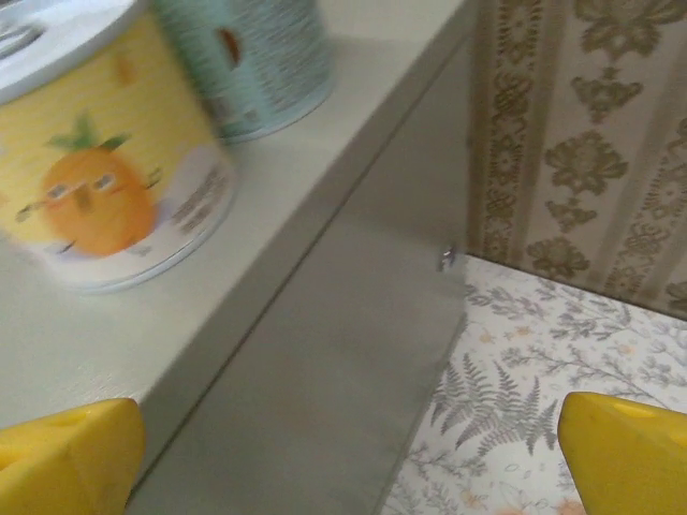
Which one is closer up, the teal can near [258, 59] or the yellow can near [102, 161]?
the yellow can
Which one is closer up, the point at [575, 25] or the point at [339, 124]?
the point at [339, 124]
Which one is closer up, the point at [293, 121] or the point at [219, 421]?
the point at [219, 421]
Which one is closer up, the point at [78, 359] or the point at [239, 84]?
the point at [78, 359]
